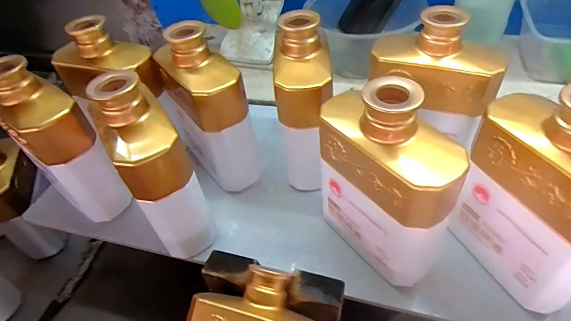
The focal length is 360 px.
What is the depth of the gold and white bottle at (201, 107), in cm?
37.2
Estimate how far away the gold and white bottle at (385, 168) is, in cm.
28.0
